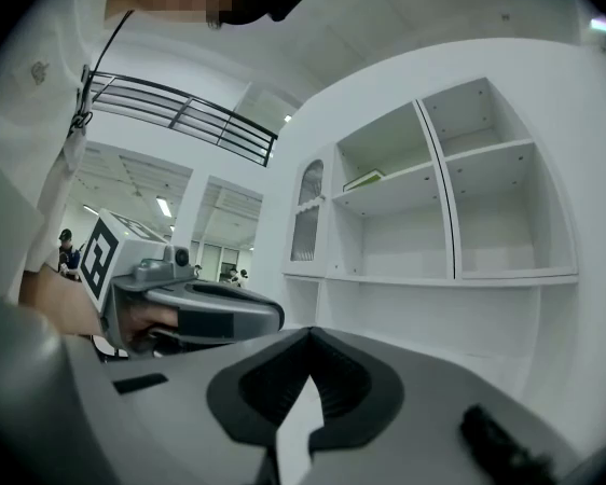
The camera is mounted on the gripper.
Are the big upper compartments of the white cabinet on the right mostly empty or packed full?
They are mostly empty.
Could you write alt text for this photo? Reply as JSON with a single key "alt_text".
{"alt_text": "Fisheye view from a gripper facing a white wall cabinet, with a second handheld device bearing a black-and-white marker on the left and a black railing above."}
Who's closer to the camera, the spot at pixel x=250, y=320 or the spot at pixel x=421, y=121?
The spot at pixel x=250, y=320
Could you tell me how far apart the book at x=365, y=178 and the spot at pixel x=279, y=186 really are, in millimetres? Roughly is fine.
About 1462 mm
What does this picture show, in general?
It is a wide-angle view from a gripper in a bright white room, with a white shelving unit on the right and a person's hand in another grey device with a black-and-white marker on the left.
